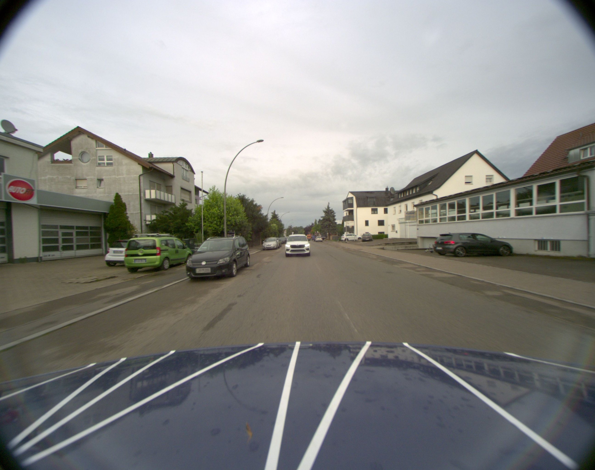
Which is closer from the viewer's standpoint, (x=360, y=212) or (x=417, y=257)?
(x=417, y=257)

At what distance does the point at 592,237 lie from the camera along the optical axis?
946 centimetres

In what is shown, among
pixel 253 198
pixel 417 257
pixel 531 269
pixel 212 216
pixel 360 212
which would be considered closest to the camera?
pixel 531 269

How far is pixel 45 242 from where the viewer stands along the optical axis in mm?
13671

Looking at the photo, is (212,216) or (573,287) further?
(212,216)

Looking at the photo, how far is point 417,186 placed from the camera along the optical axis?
1343 inches

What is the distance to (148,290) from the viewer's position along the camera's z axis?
6947 millimetres

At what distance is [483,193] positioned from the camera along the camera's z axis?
15.1 meters

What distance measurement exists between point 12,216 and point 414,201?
40967mm

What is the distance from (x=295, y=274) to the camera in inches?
354

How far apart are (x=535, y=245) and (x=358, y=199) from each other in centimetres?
3833

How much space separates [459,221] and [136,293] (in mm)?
22143

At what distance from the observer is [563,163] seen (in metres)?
20.7

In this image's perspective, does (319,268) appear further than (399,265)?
No

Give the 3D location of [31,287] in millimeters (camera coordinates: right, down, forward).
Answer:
(-9677, 1827, 7565)

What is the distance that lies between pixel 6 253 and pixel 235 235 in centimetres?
1507

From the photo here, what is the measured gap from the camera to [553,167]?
21393mm

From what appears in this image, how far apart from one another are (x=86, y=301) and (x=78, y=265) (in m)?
10.1

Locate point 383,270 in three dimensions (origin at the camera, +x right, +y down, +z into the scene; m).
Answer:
(4.06, 1.58, 10.01)

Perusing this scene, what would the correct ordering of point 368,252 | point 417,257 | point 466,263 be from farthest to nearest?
point 368,252, point 417,257, point 466,263

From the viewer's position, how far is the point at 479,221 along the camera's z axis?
15617 millimetres

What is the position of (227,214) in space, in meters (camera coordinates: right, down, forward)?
(-7.59, -2.47, 22.31)

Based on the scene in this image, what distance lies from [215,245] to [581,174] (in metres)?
17.6
